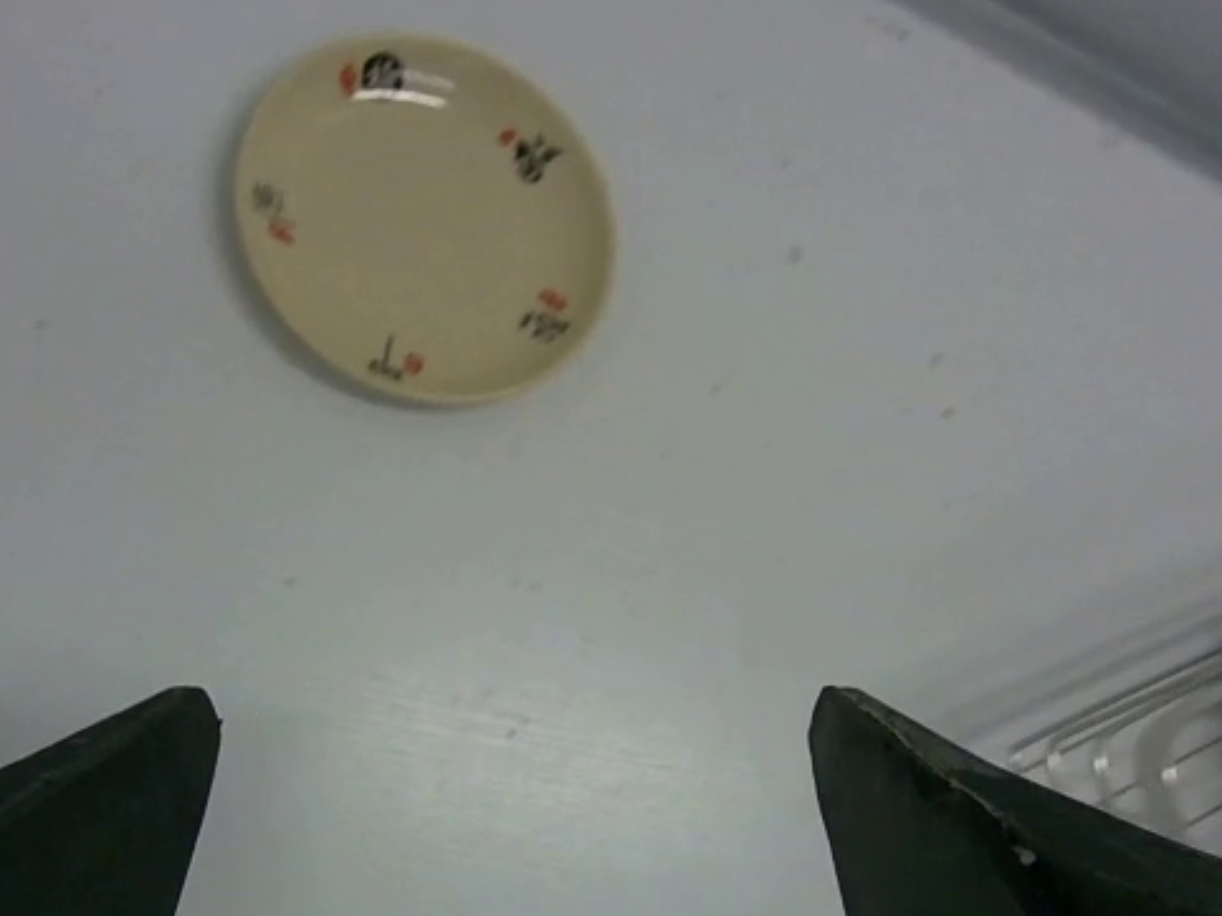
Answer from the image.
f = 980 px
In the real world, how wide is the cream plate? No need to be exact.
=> about 15 cm
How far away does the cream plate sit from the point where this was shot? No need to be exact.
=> about 39 cm
